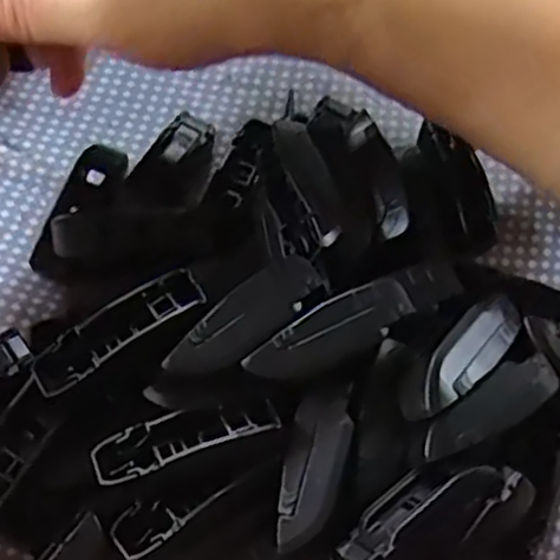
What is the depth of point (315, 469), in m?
0.232
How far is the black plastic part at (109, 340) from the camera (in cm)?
23.7
